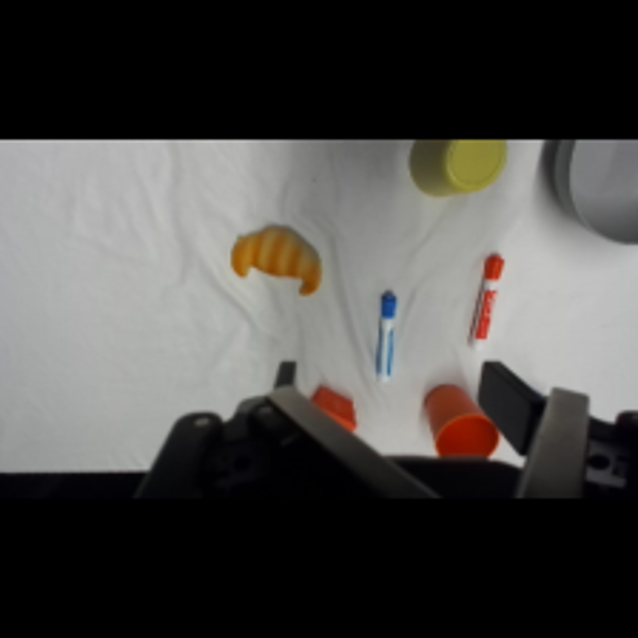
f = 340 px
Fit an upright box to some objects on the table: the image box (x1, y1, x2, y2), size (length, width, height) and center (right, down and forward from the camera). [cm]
- toy croissant: [231, 225, 322, 296], [10.8, 7.1, 2.7], [-4.5, -7.2, 41.2] cm

